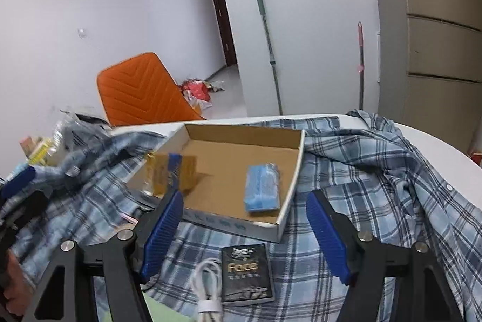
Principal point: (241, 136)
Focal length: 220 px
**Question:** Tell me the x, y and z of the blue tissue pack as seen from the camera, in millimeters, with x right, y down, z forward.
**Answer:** (29, 58, 281)

